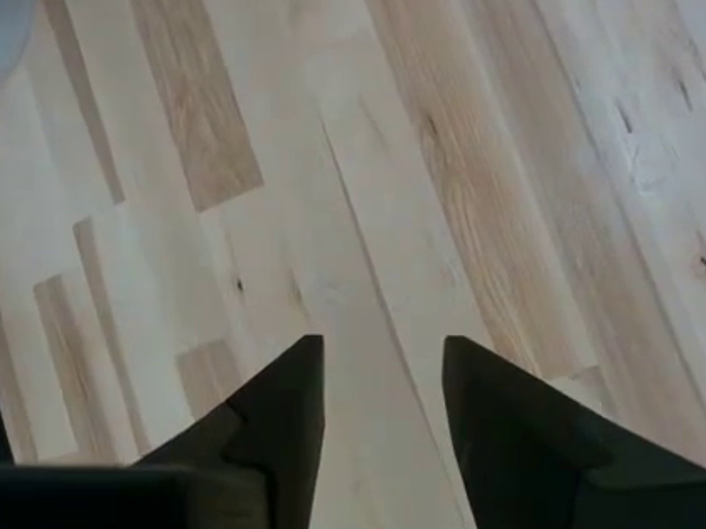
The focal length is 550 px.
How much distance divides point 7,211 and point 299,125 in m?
0.212

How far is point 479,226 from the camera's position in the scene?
0.906ft

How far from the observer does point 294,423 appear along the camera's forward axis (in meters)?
0.071

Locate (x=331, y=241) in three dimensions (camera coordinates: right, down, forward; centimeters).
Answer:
(-1.2, -1.2, 29.6)

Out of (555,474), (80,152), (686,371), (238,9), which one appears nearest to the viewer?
(555,474)

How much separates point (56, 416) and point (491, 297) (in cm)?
28.0

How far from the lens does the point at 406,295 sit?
0.935 ft

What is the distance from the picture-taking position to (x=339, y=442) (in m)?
0.293

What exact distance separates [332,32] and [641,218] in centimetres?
18.3

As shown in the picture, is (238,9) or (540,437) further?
(238,9)

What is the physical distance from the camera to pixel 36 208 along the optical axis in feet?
1.140

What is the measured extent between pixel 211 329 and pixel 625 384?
0.712 ft

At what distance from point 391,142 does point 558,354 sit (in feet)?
0.441

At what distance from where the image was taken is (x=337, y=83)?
295mm

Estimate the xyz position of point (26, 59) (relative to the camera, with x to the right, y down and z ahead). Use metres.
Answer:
(-0.217, -0.136, 0.351)

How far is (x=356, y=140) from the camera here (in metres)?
0.293

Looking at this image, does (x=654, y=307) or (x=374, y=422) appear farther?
(x=374, y=422)

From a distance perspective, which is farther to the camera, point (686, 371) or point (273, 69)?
point (273, 69)

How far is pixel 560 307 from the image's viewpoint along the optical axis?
266mm

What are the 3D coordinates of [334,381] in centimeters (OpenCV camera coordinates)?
(-1.0, 6.3, 29.4)

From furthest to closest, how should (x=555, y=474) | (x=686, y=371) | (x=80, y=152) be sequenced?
(x=80, y=152) > (x=686, y=371) > (x=555, y=474)

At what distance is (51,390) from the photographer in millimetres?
344

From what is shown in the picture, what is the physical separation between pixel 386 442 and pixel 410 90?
184mm
